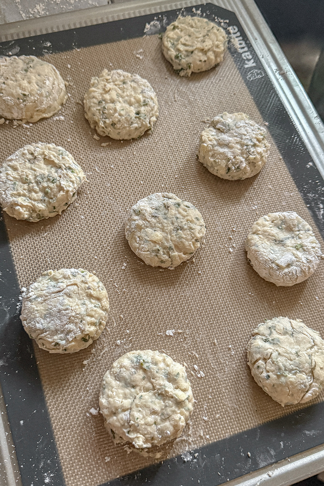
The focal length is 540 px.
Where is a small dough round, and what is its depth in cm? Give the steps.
Pixel: (145, 399)
Edges: (144, 447), (147, 349)
Apparent size = √((147 − 144)² + (447 − 349)²) = 98 px
Actual size ≈ 6.7 cm
Depth = focal length × actual size ÷ apparent size = 540 × 6.7 ÷ 98 = 36.9 cm
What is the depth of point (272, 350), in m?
0.386
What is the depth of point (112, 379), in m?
0.371
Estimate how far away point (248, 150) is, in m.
0.449
